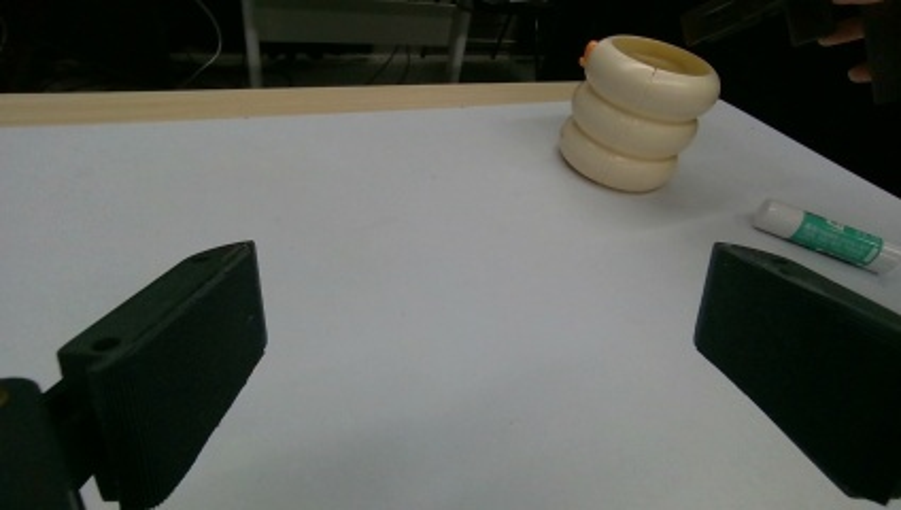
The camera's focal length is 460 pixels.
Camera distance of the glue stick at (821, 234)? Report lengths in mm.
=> 355 millimetres
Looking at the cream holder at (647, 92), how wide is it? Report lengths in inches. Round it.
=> 4 inches
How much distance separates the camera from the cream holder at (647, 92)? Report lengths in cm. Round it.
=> 33 centimetres
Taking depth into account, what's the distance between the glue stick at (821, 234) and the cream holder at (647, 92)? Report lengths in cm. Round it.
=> 18 centimetres
